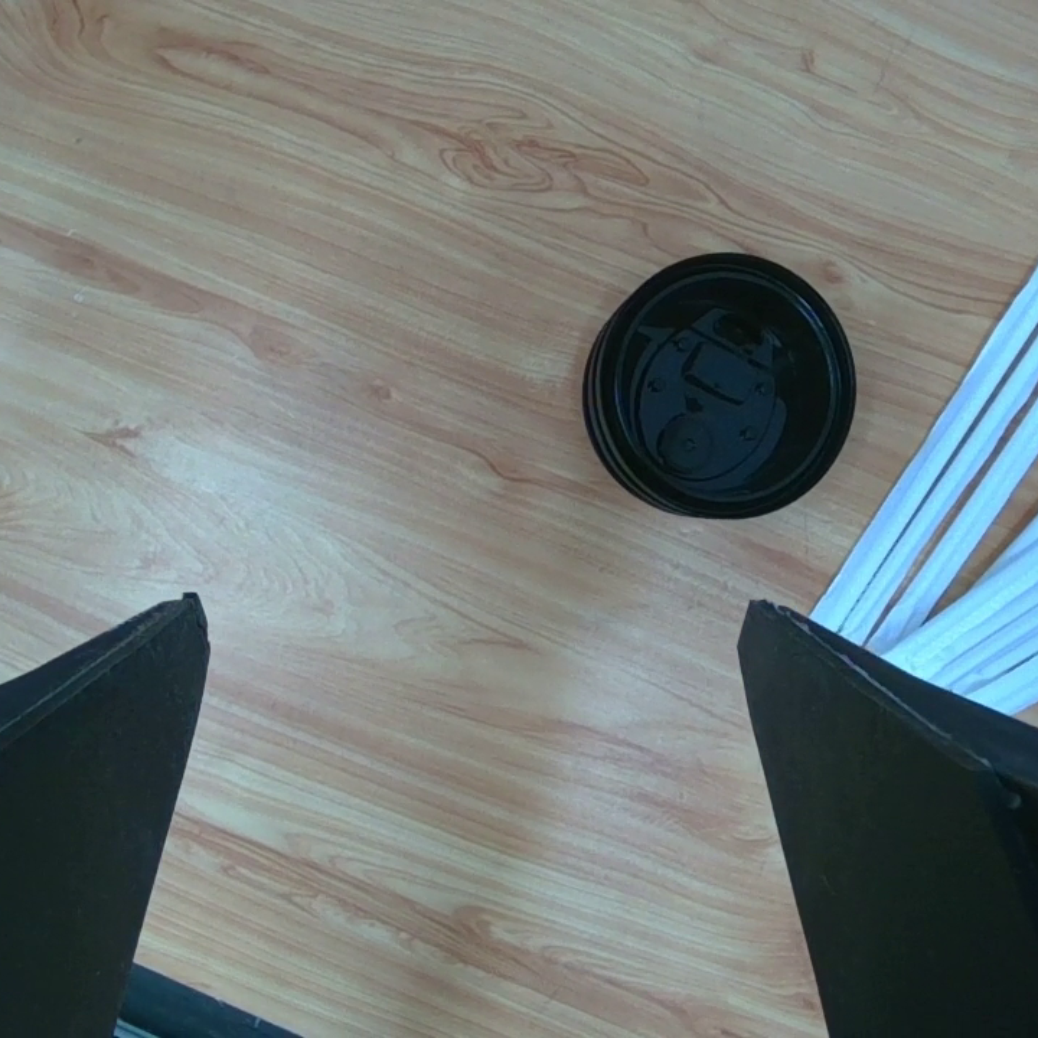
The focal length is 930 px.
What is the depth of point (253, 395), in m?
0.38
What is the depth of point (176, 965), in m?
0.39
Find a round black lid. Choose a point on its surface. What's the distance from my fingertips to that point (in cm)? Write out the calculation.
Where the fingertips would meet: at (470, 623), depth ≈ 14.9 cm
Round black lid: at (720, 379), depth ≈ 32.9 cm
Forward = object depth − fingertip depth = 32.9 − 14.9 = 18.0 cm
Right of the fingertips ≈ 8.8 cm
Down from the fingertips ≈ -6.5 cm
Distance = √(forward² + right² + down²) = √(18.0² + 8.8² + (-6.5)²) = 21.1 cm
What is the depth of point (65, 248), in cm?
38.4
